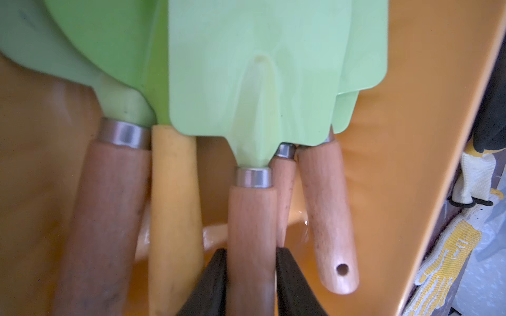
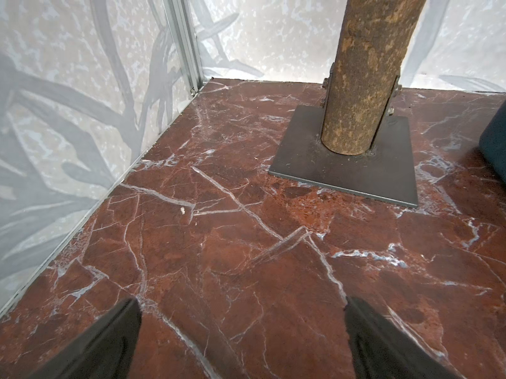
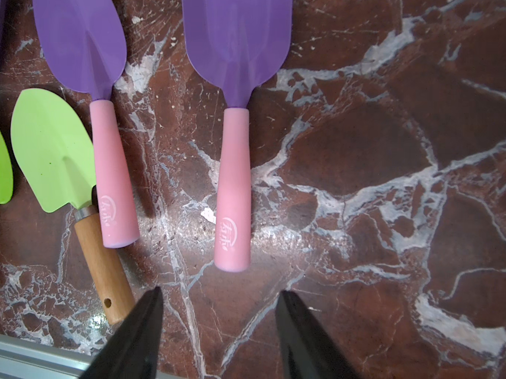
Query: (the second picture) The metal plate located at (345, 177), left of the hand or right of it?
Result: right
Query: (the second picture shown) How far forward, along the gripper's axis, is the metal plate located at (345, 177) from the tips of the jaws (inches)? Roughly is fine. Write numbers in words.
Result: six inches
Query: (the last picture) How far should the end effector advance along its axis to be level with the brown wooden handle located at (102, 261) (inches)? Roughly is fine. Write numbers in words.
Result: three inches
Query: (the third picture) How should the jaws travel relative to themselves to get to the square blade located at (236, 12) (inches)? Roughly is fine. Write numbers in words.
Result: zero inches to the right, four inches up and five inches forward
